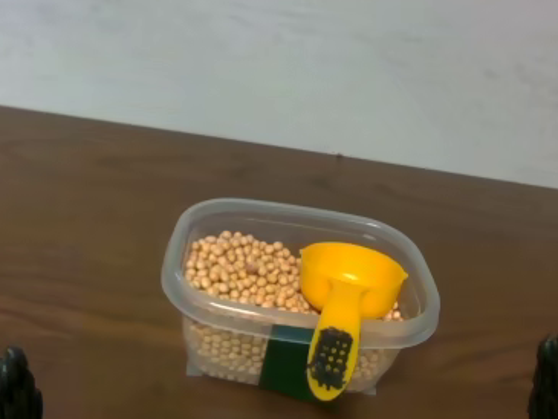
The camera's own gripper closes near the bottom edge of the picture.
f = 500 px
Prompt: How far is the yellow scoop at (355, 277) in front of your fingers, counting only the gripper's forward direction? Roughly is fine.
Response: around 19 centimetres

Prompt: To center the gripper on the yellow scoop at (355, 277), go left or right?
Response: right

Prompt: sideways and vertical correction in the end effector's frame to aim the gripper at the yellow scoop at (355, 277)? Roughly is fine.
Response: right: 5 centimetres / down: 8 centimetres

